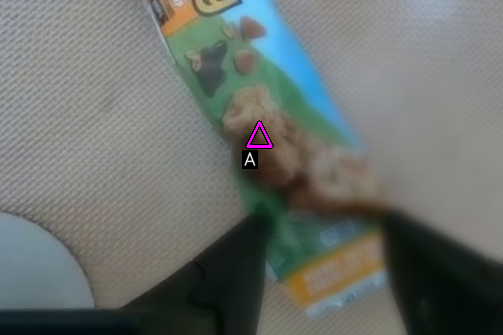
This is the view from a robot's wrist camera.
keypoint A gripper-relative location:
1.7cm left, 2.5cm up, 0.3cm forward.
